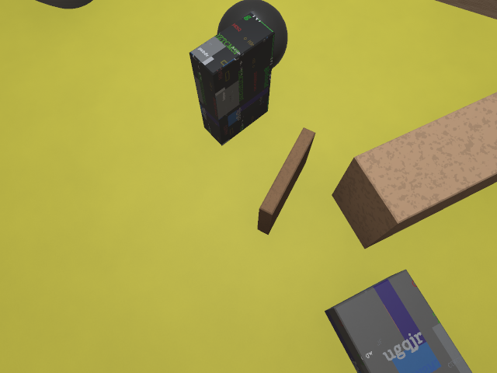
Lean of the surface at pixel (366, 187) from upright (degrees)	0
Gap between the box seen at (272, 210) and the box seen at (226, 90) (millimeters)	46
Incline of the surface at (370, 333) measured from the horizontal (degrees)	0
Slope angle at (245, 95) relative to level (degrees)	90
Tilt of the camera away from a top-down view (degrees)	22
